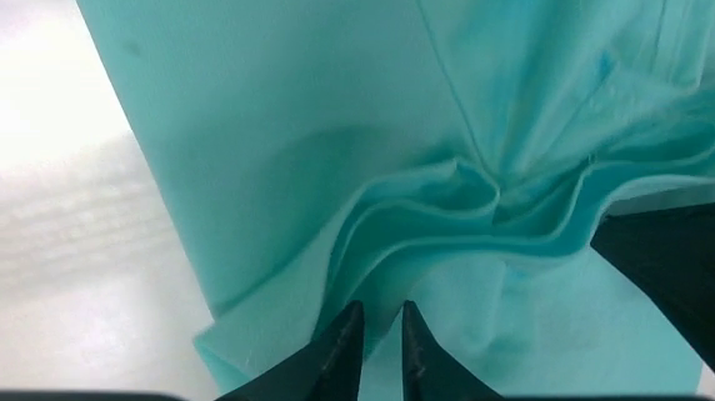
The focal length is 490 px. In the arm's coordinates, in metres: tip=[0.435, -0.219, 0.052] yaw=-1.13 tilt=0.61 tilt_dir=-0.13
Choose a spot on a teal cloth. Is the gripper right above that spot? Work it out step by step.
Teal cloth: pixel (381, 128)
Spot straight below the gripper: (364, 287)
Gap right in the picture: about 0.010 m
Gap up in the picture: about 0.050 m
Picture right, in the arm's axes = (cos(yaw), sin(yaw)) = (cos(-1.13), sin(-1.13)) = (0.427, -0.904)
Picture up, in the arm's axes = (-sin(yaw), cos(yaw)) = (0.904, 0.427)
Move = gap right * picture right + gap up * picture up = 0.010 * (0.427, -0.904) + 0.050 * (0.904, 0.427) = (0.049, 0.012) m
New position = tip + move = (0.435, -0.219) + (0.049, 0.012) = (0.484, -0.207) m
Distance to move = sqrt(0.049^2 + 0.012^2) = 0.050 m
Lined up (within 0.02 m)? 0.050 >= 0.02, so no
